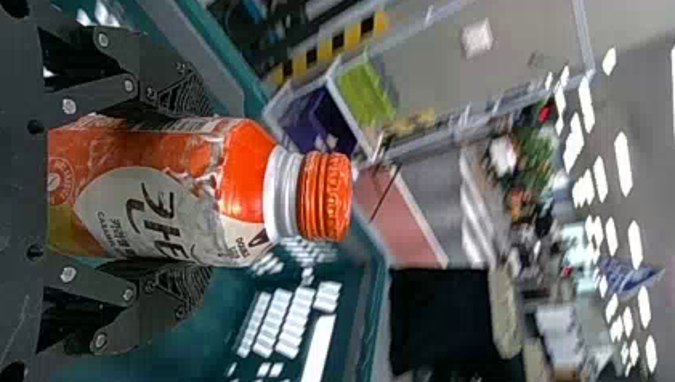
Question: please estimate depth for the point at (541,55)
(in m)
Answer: 1.726

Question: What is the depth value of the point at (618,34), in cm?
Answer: 162.3

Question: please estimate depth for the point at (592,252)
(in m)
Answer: 4.231

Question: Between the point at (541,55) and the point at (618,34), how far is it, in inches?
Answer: 12.9

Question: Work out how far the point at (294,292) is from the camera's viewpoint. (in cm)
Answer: 51.6

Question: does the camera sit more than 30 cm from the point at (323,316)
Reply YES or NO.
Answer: YES.

